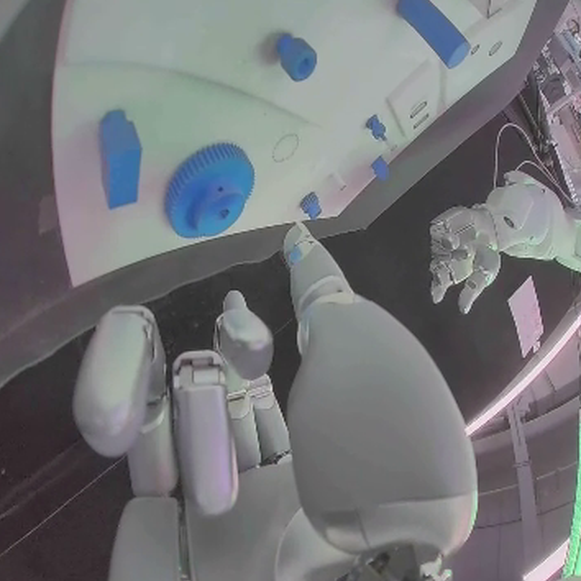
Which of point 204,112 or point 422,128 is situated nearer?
point 204,112

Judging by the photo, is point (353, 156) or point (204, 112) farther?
point (353, 156)

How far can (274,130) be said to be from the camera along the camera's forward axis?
0.446 feet

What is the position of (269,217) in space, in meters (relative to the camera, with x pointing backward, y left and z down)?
(-0.244, 0.023, -0.065)

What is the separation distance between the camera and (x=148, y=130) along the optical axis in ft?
0.256

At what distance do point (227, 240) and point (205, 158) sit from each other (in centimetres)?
11.3

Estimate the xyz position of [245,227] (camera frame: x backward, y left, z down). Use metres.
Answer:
(-0.224, 0.046, -0.052)

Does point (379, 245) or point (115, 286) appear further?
point (379, 245)

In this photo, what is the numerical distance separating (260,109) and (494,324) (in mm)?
1288

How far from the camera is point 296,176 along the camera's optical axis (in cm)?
20.4

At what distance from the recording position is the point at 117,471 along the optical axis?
428mm

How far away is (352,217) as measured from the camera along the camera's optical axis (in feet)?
1.666

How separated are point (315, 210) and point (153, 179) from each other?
18.6 cm

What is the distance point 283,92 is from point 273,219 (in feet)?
0.507

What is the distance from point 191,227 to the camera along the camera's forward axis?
0.435ft

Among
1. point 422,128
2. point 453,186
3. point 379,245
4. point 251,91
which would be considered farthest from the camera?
point 379,245

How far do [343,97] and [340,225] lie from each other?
376 mm

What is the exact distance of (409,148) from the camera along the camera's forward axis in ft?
1.054

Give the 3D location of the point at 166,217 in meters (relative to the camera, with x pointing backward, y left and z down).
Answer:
(-0.132, 0.081, -0.040)

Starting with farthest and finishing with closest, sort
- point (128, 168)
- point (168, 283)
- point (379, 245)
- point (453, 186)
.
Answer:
point (379, 245), point (453, 186), point (168, 283), point (128, 168)

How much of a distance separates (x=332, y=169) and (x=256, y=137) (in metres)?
0.131

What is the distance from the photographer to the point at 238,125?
0.373ft

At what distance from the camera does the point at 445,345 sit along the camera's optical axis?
2.983ft
